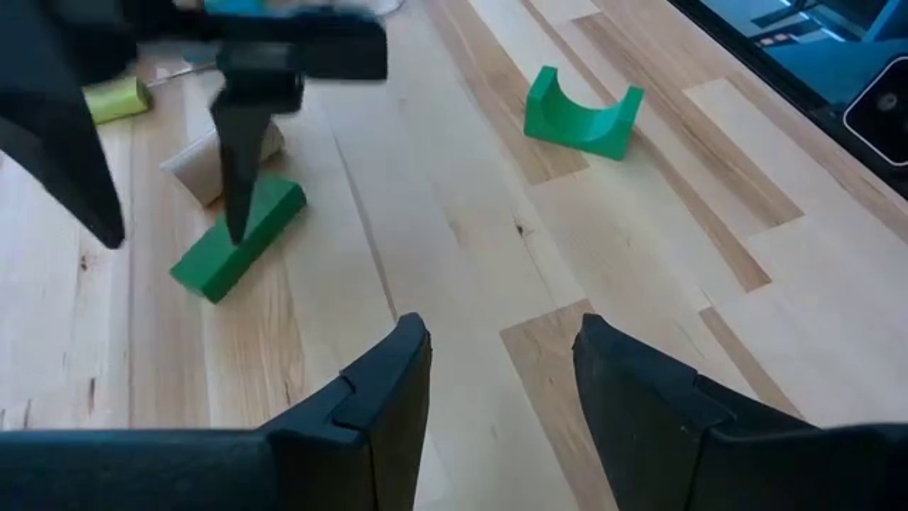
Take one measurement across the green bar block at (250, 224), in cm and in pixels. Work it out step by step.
Actual size ≈ 7.4 cm
Edges: (189, 290), (291, 182)
Size in the image = sqrt((291 - 189)^2 + (290 - 182)^2) = 149 px
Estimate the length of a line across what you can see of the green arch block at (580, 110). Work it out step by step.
Actual size ≈ 5.7 cm
Edges: (528, 97), (631, 124)
Size in the image = sqrt((631 - 528)^2 + (124 - 97)^2) = 106 px
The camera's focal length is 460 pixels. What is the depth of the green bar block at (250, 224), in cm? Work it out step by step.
Distance = focal length * actual size / size in the image = 460 * 7.4 / 149 = 22.8 cm
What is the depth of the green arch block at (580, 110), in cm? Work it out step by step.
Distance = focal length * actual size / size in the image = 460 * 5.7 / 106 = 24.7 cm
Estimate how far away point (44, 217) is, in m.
0.259
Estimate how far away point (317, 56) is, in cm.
16.1
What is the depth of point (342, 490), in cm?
4.9
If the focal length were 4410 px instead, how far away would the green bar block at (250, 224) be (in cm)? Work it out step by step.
Distance = focal length * actual size / size in the image = 4410 * 7.4 / 149 = 219.0 cm
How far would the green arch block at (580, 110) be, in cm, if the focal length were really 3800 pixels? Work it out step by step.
Distance = focal length * actual size / size in the image = 3800 * 5.7 / 106 = 204.3 cm
